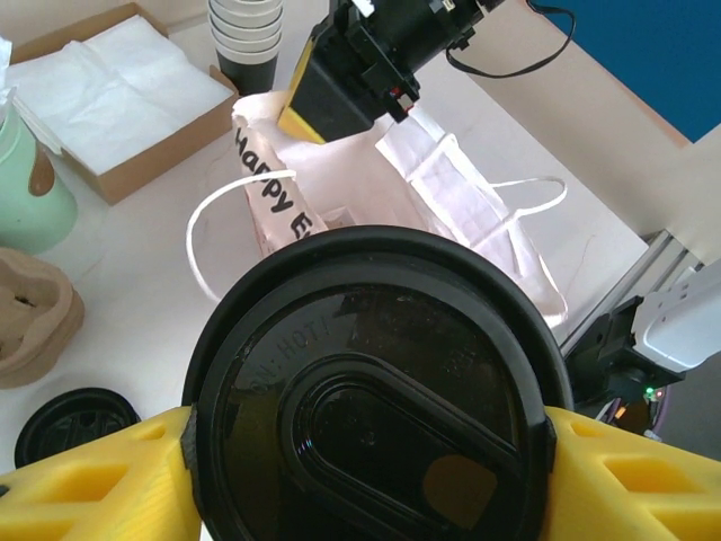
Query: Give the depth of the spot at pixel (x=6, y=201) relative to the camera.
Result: 16.1 inches
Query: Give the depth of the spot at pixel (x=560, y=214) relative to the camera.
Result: 26.2 inches
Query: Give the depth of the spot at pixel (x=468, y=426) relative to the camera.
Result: 3.3 inches
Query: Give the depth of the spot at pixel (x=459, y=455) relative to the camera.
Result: 3.4 inches
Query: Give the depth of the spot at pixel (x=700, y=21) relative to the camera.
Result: 20.9 inches
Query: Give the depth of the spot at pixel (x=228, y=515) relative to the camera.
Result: 3.4 inches
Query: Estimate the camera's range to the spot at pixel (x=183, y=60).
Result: 23.1 inches
